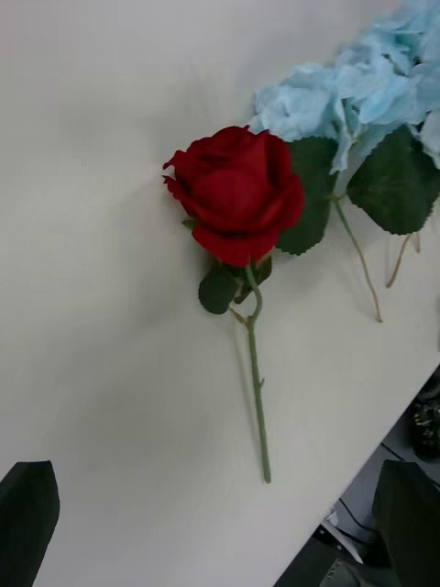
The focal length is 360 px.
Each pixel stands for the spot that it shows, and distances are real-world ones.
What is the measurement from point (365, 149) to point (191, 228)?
0.161 meters

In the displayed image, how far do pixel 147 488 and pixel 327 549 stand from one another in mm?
478

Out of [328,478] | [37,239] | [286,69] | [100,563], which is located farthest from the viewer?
[328,478]

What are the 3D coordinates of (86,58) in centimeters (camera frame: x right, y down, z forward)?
(-7.8, -14.1, 21.3)

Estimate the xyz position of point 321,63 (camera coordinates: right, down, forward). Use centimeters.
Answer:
(9.7, -21.7, 33.5)

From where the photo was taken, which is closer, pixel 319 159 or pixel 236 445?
pixel 319 159

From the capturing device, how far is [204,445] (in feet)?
0.979

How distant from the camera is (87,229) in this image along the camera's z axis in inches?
8.81

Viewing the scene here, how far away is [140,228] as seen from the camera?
0.245m

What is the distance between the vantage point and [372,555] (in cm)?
63.2

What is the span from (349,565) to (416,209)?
0.544m

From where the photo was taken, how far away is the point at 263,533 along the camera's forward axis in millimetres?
357

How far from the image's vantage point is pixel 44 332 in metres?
0.215

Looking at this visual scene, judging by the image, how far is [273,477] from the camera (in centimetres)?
35.7

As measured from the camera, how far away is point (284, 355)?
0.346 metres

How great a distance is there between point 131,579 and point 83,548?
0.056 metres

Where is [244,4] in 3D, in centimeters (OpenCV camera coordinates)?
(2.0, -22.6, 27.7)

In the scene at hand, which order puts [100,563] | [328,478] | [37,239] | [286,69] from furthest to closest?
1. [328,478]
2. [286,69]
3. [100,563]
4. [37,239]

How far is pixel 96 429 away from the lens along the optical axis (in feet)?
0.790

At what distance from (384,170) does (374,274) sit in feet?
0.571

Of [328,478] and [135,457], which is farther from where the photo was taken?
[328,478]

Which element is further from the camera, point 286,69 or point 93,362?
point 286,69
